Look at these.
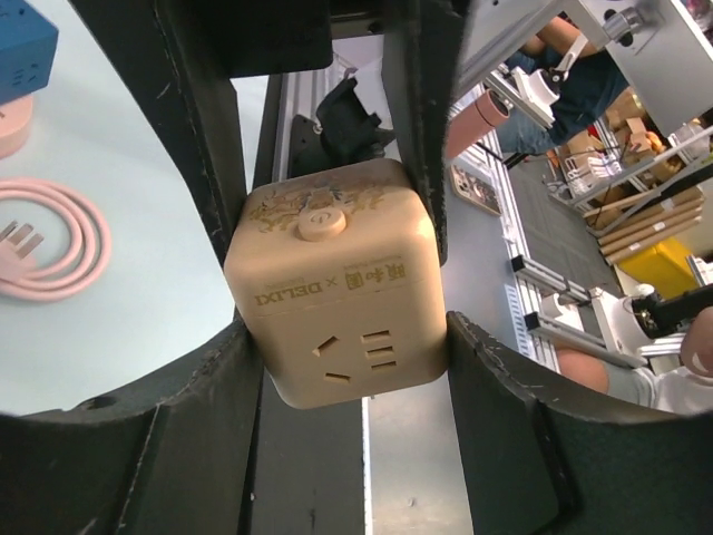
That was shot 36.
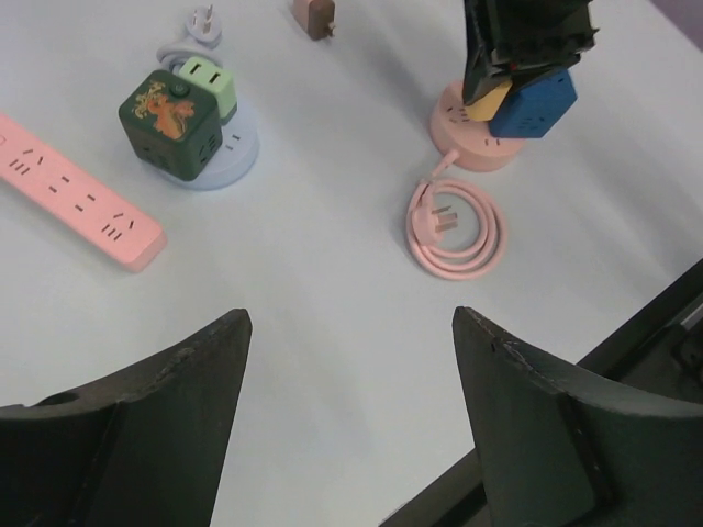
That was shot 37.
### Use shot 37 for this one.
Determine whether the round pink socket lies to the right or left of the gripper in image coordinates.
Right

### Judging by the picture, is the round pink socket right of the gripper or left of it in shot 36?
Left

